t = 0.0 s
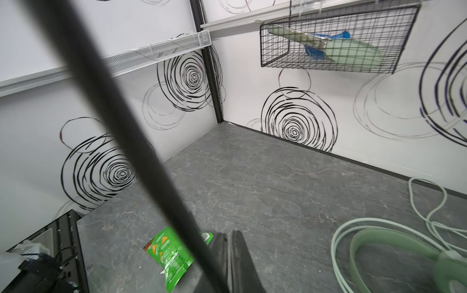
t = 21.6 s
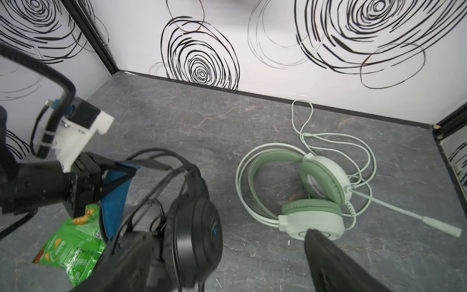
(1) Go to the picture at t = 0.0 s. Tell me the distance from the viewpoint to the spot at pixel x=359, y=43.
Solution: The depth is 29.8 cm.
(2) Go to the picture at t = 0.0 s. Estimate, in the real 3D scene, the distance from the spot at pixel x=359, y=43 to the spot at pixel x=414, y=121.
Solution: Best guess: 29.0 cm.
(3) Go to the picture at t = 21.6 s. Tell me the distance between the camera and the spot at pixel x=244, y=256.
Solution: Depth: 32.2 cm.
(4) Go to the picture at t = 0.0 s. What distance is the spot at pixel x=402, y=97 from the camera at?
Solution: It's 41.3 cm away.
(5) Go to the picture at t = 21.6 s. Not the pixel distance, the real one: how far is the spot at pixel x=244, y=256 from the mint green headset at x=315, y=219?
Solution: About 15.5 cm apart.
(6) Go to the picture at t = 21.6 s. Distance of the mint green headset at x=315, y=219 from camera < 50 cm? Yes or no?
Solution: Yes.
